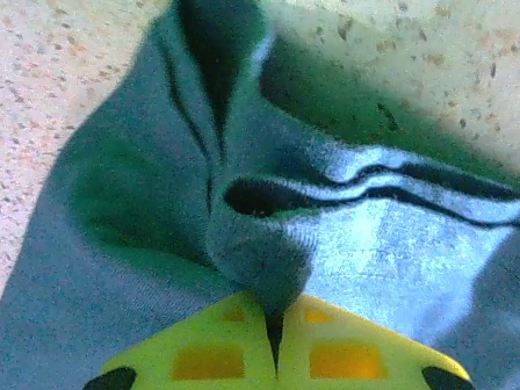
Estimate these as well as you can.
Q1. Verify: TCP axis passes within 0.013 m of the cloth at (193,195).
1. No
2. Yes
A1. 1

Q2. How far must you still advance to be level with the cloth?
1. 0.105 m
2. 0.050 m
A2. 2

